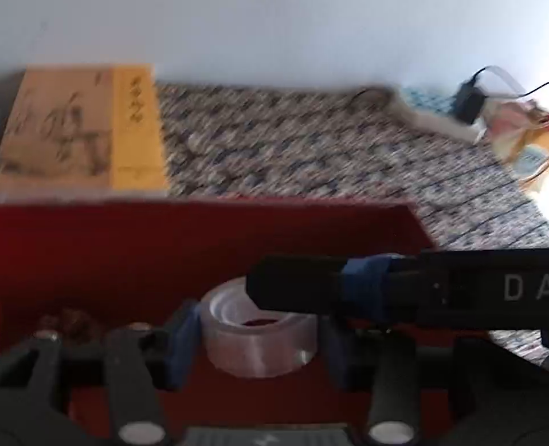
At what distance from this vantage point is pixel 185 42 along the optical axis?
20.98 inches

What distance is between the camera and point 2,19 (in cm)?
41.2

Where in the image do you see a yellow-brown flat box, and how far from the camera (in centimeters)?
(78, 134), 41.1 centimeters

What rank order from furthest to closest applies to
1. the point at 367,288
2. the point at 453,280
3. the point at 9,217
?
the point at 9,217 > the point at 367,288 > the point at 453,280

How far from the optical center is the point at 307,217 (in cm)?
26.8

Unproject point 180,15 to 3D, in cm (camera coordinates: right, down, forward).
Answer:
(-12.3, -27.1, 50.1)

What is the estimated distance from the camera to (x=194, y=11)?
19.82 inches

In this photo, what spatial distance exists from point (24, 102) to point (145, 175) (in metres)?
0.193

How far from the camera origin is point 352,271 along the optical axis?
11.1 cm

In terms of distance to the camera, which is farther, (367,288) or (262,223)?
(262,223)

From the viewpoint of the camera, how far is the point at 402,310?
99mm

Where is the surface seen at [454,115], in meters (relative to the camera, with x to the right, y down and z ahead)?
(0.304, -0.179, 0.658)

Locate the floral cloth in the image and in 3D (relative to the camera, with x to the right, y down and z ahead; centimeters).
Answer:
(313,157), at (4.8, -8.1, 52.2)

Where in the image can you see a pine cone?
(72,323)

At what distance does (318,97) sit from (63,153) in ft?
1.316

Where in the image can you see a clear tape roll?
(255, 343)

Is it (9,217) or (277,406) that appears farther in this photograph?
(277,406)

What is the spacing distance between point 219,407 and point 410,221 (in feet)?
0.606

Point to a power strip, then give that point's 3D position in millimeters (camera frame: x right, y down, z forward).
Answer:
(444,110), at (292, -189, 671)

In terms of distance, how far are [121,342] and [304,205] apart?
17.9 cm

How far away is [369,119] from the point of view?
635mm

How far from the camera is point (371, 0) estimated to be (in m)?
0.564
